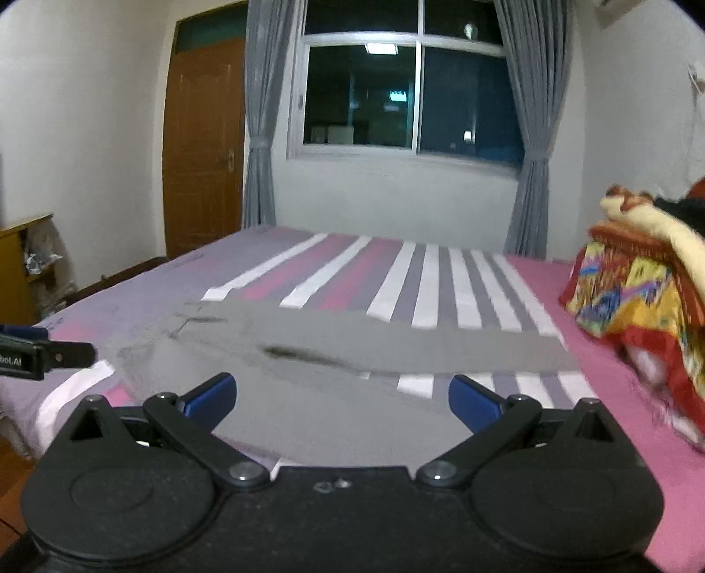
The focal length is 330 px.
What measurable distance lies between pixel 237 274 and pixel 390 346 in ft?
1.736

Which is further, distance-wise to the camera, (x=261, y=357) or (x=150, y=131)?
(x=150, y=131)

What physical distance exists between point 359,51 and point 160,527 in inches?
90.57

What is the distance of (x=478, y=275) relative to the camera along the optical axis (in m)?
1.028

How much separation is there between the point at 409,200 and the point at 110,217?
2.009 meters

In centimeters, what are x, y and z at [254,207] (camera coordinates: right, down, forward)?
(-56.5, -56.0, 187.7)

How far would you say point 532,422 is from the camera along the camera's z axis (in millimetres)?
73

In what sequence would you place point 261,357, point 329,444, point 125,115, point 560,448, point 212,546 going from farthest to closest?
1. point 125,115
2. point 261,357
3. point 329,444
4. point 560,448
5. point 212,546

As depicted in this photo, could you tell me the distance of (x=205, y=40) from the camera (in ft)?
5.272

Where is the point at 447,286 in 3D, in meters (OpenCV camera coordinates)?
(0.296, -0.036, 0.923)

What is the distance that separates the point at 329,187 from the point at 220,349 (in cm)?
161.0

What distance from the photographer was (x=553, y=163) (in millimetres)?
1632

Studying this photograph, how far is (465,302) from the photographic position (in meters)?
0.813

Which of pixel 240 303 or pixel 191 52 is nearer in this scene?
pixel 240 303

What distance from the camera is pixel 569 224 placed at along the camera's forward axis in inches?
68.62

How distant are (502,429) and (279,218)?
6.845 feet

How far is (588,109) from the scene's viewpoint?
138.5 centimetres

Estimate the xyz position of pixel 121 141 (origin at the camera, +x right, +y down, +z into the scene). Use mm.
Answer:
(-1573, -1097, 1648)

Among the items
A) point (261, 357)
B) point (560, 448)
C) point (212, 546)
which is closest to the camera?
point (212, 546)

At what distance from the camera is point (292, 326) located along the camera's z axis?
0.641m

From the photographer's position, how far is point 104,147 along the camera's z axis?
1528mm

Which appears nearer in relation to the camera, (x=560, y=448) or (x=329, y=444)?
(x=560, y=448)

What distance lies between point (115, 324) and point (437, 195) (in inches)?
70.81
